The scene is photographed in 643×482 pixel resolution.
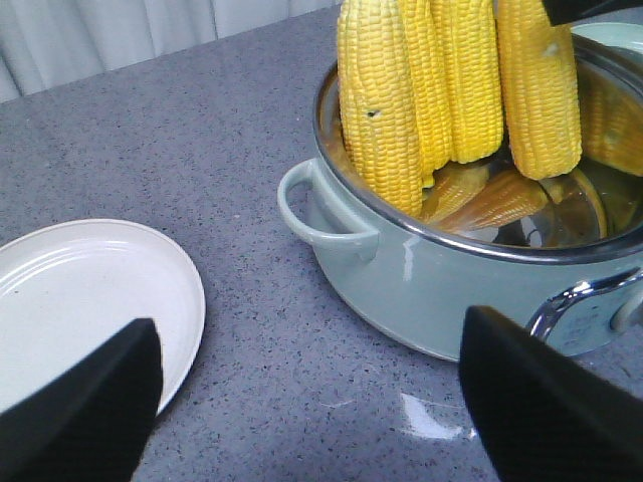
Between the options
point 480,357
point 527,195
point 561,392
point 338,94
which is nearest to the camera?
point 561,392

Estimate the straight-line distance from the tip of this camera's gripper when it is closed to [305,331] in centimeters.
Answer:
25.4

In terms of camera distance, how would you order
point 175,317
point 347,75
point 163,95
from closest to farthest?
point 347,75
point 175,317
point 163,95

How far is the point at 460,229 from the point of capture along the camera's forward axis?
0.386m

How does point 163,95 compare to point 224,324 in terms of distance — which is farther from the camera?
point 163,95

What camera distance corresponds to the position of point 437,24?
350 mm

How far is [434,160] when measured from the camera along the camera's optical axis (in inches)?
14.42

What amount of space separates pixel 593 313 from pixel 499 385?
0.691ft

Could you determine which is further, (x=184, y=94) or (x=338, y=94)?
(x=184, y=94)

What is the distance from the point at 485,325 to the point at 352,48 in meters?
0.229

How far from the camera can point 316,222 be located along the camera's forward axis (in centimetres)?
32.4

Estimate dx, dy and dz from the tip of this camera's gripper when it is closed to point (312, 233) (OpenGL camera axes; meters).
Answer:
(0.003, 0.022, -0.153)

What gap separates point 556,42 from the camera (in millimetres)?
336

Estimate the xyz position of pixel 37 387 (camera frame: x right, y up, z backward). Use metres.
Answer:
(-0.182, -0.115, -0.341)

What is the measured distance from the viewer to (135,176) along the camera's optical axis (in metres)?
0.486

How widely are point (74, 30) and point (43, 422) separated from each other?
0.588 meters

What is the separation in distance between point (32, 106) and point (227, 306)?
361 millimetres

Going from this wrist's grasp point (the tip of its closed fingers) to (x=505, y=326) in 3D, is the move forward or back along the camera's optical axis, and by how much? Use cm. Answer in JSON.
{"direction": "back", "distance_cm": 1.8}

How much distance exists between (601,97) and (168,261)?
346mm

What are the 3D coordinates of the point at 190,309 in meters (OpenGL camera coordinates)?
(-0.085, -0.067, -0.364)

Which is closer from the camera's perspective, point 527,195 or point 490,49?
point 490,49

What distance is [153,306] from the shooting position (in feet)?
1.241

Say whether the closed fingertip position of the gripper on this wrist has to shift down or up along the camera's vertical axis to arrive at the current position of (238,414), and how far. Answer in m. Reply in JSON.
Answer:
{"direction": "down", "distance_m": 0.100}

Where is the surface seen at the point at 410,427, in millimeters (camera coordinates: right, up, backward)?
(67, -135, -322)

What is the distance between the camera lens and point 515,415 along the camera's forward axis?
87mm

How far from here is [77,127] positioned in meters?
0.539

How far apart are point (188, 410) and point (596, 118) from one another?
35.7 cm
